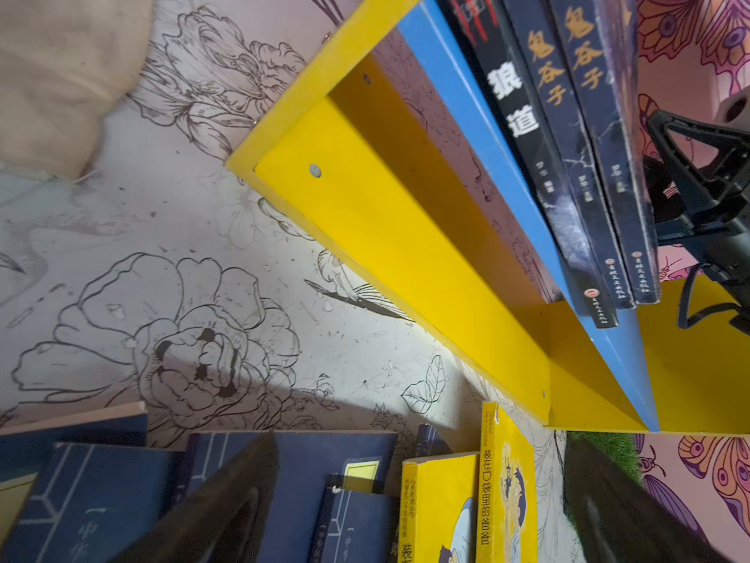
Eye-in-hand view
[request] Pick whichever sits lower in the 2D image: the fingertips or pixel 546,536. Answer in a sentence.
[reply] Pixel 546,536 is lower in the 2D image.
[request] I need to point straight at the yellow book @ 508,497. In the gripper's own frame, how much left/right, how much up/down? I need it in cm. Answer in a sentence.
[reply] Aligning the claw with the yellow book @ 508,497 in the gripper's frame takes 8.1 centimetres to the right and 20.4 centimetres down.
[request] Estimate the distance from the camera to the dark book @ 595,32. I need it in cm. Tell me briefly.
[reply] 11.4 centimetres.
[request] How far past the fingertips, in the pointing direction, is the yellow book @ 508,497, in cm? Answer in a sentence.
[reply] That'd be 10.6 centimetres.
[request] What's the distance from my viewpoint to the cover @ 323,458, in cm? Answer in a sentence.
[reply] The depth is 16.8 centimetres.
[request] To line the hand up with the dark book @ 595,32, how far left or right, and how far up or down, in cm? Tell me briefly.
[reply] 6.5 centimetres to the right and 11.0 centimetres up.
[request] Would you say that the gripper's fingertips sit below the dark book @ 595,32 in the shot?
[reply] Yes.
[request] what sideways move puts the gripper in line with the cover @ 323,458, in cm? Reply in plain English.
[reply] 5.0 centimetres to the left to line up with the cover @ 323,458.
